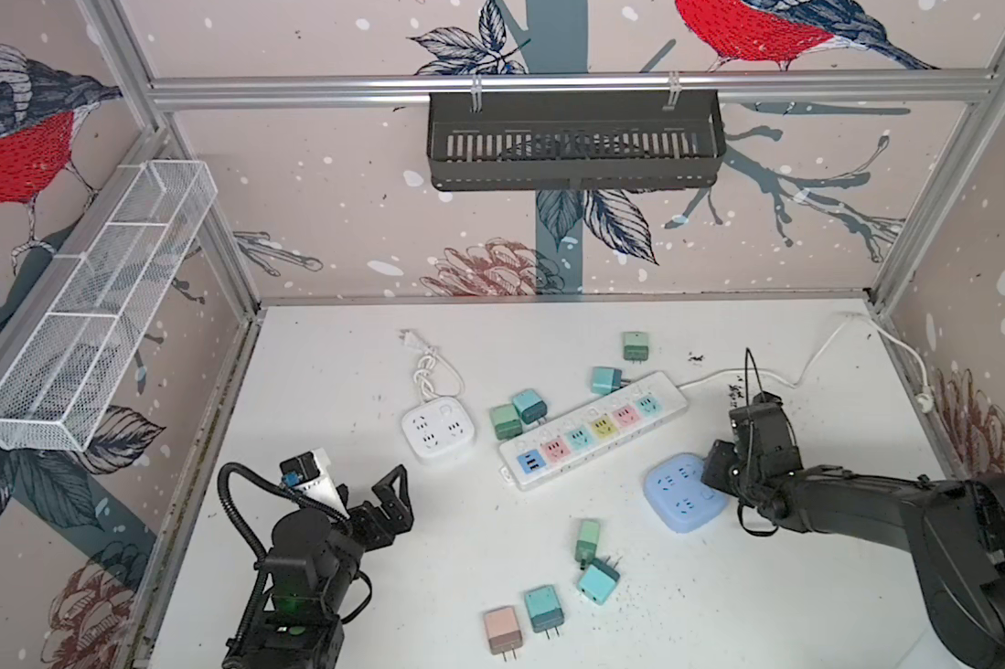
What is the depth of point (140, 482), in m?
0.966
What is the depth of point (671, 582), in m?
0.894
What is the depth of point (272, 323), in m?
1.216
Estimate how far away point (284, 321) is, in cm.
122.5
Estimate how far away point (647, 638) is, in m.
0.851
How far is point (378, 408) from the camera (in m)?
1.093
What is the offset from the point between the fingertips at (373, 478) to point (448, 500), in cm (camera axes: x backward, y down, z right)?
-11.1, 5.3, 8.4
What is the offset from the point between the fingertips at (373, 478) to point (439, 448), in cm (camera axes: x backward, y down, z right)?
-13.8, -2.0, 6.7
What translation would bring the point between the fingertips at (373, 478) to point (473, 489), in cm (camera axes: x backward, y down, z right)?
-12.1, 3.9, 11.9
